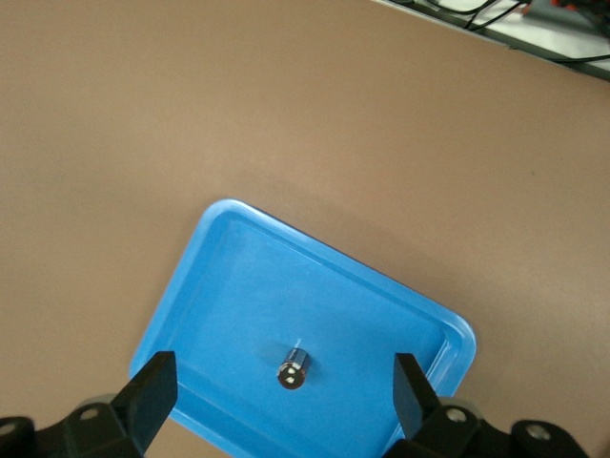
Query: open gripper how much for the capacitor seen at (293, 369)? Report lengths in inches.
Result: ~1 in
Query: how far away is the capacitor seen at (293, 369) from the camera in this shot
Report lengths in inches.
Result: ~15 in
